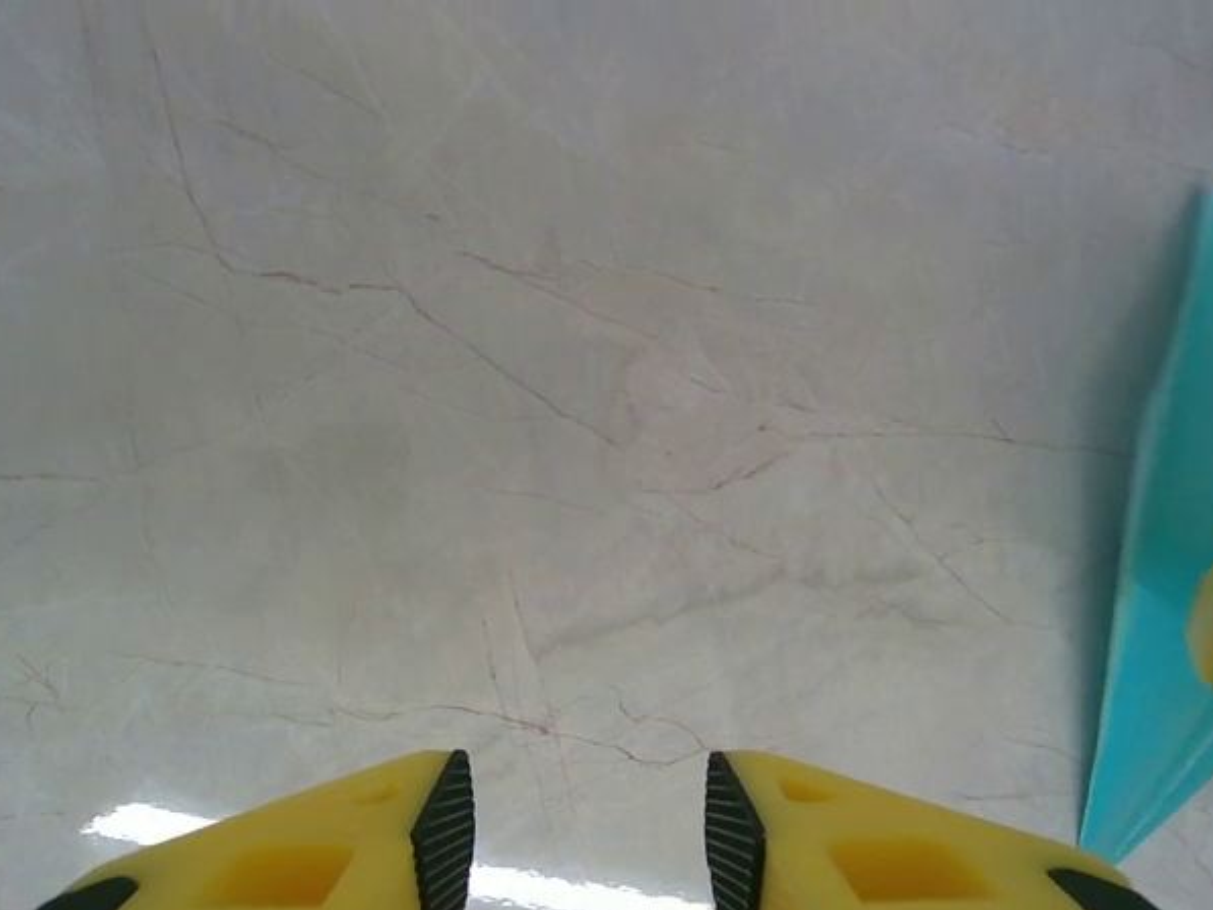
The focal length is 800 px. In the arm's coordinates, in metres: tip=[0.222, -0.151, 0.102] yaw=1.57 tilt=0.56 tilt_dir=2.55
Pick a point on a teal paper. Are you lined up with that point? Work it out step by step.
Teal paper: at (1169, 732)
Spot straight below the gripper: (453, 653)
Offset right in the picture ≈ 0.212 m
Offset up in the picture ≈ -0.037 m
Picture right, in the arm's axes = (cos(yaw), sin(yaw)) = (cos(1.57), sin(1.57)) = (0.001, 1.000)
Picture up, in the arm's axes = (-sin(yaw), cos(yaw)) = (-1.000, 0.001)
Move = offset right · picture right + offset up · picture up = 0.212 · (0.001, 1.000) + (-0.037) · (-1.000, 0.001) = (0.037, 0.212) m
Goal = tip + move = (0.222, -0.151) + (0.037, 0.212) = (0.259, 0.061) m
Distance to move = √(0.037² + 0.212²) = 0.215 m
Lined up (within 0.02 m)? 0.215 ≥ 0.02, so no
